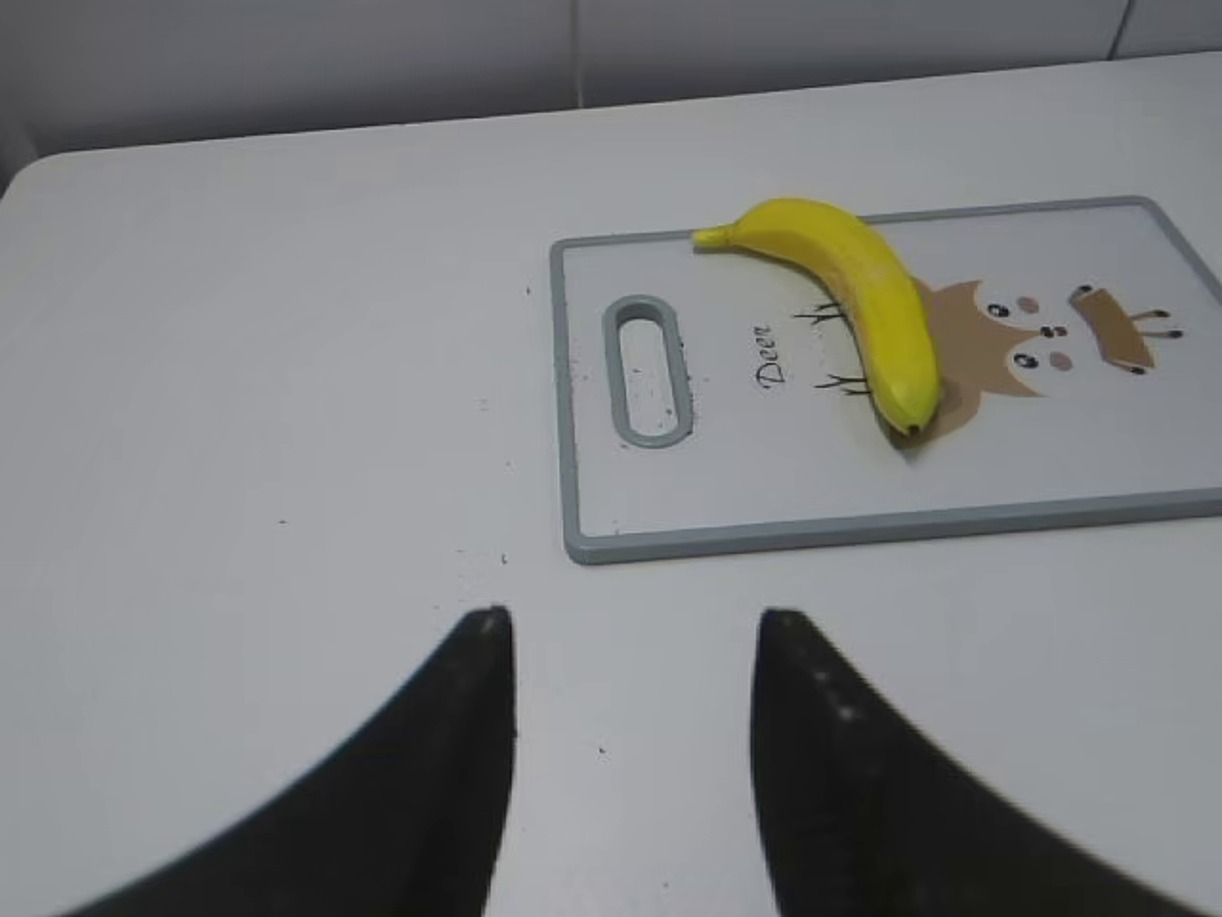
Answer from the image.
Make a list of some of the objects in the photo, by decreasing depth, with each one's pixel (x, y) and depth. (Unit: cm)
white cutting board: [1085, 339], 48.4 cm
yellow banana: [877, 295], 46.7 cm

